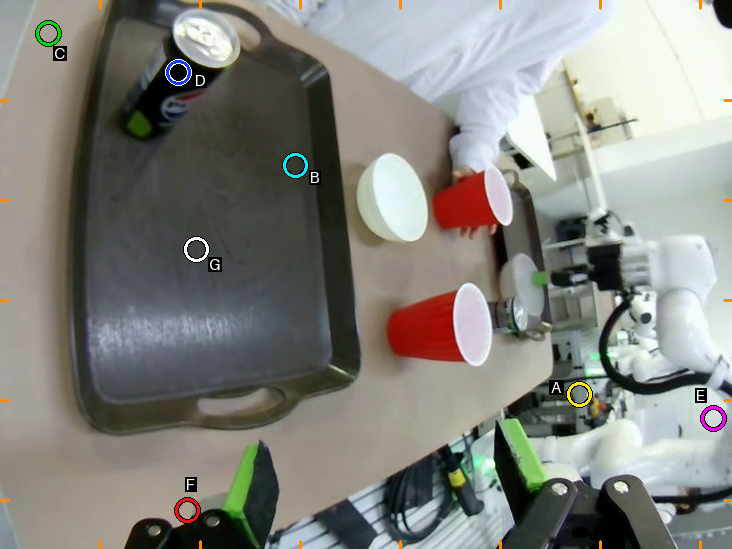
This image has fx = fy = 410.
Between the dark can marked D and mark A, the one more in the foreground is the dark can marked D.
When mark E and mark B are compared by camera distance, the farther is mark E.
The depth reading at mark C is 22.7 cm.
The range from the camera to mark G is 32.9 cm.
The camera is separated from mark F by 27.9 cm.
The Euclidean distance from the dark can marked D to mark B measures 21.1 cm.
